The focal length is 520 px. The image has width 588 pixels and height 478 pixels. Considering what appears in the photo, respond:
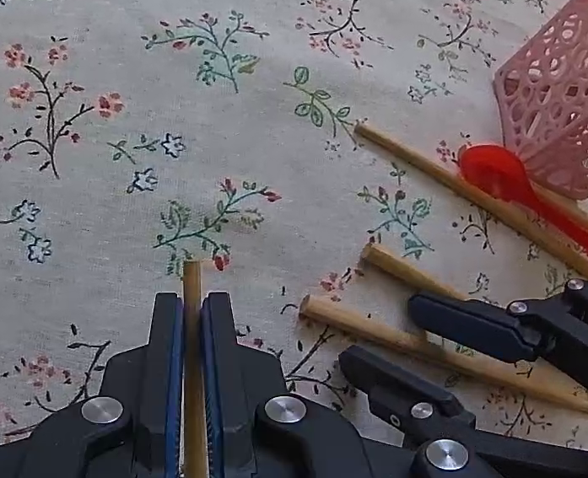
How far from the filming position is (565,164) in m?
0.254

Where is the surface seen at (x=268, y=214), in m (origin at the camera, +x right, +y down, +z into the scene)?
(-0.010, -0.010, 0.208)

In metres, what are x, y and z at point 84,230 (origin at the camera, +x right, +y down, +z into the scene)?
(-0.075, -0.002, 0.177)

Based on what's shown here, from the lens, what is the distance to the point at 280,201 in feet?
0.694

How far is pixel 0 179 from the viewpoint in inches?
6.58

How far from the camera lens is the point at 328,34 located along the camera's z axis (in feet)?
0.814

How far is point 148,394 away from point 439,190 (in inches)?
7.65

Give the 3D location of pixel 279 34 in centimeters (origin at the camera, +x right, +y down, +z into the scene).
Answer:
(-0.5, -9.7, 23.5)

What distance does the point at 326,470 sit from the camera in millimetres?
70

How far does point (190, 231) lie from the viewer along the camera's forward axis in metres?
0.193

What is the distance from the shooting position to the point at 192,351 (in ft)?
0.371

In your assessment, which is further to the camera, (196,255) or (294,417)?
(196,255)

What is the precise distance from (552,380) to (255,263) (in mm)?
175

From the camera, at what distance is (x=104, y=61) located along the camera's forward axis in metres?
0.195

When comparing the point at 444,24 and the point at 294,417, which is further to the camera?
the point at 444,24

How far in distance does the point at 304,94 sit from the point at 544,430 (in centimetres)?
21.1

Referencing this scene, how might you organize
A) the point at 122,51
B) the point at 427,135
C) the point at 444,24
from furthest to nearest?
the point at 444,24 → the point at 427,135 → the point at 122,51

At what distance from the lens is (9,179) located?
16.9 centimetres

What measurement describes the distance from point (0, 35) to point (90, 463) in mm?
181

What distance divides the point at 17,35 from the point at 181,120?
0.260ft

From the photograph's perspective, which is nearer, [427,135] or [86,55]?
[86,55]

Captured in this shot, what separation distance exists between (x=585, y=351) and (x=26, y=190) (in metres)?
0.210

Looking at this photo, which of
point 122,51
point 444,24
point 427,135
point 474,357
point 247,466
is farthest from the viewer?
point 444,24
